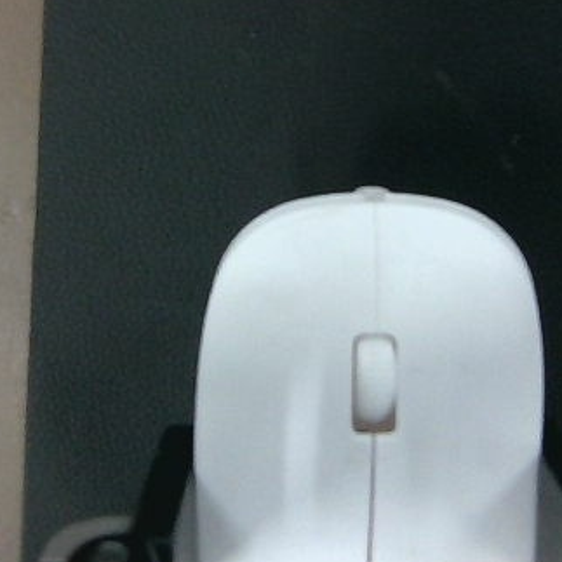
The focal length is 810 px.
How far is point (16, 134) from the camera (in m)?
0.173
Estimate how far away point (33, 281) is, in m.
0.179
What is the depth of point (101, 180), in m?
0.175
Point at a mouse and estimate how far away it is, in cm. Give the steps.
Position in the image: (369, 401)
Endpoints: (197, 387), (541, 387)
Size in pixels = 541 - 197 = 344 px
Actual size ~ 5.8 cm
Depth = focal length * actual size / size in pixels = 810 * 5.8 / 344 = 13.7 cm
